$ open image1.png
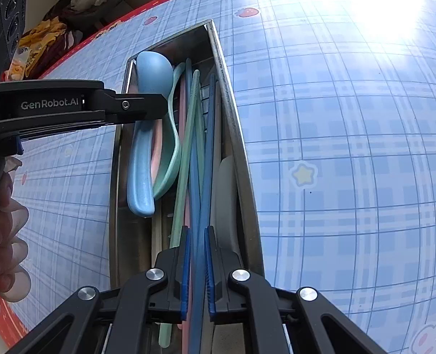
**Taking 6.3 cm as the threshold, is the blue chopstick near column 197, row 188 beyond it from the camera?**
Yes

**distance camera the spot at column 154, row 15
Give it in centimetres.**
29.6 cm

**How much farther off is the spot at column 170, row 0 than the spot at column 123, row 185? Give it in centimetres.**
15.4 cm

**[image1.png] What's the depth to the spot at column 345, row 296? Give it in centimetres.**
10.5 cm

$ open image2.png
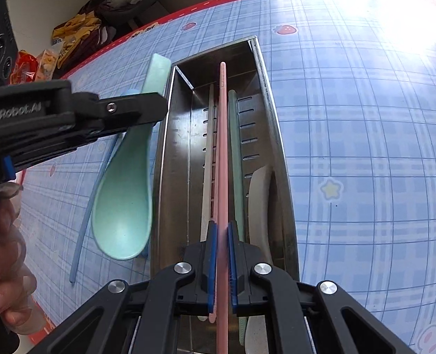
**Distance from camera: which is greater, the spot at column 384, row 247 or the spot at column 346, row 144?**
The spot at column 346, row 144

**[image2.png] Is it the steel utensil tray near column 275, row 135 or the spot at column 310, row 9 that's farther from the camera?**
The spot at column 310, row 9

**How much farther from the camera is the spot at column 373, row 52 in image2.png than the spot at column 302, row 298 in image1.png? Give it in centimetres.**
9.3 cm

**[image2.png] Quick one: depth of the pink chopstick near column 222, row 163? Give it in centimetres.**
13.5 cm

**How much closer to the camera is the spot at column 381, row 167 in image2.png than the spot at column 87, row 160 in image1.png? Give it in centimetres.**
9.8 cm

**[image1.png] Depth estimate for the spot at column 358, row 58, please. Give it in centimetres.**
14.7 cm

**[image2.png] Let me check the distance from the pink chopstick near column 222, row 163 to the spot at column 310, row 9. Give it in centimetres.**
27.9 cm

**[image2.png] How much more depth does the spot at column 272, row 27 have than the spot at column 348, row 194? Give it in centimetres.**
9.1 cm

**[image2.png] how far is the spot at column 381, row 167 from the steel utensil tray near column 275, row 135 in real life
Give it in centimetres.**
9.3 cm

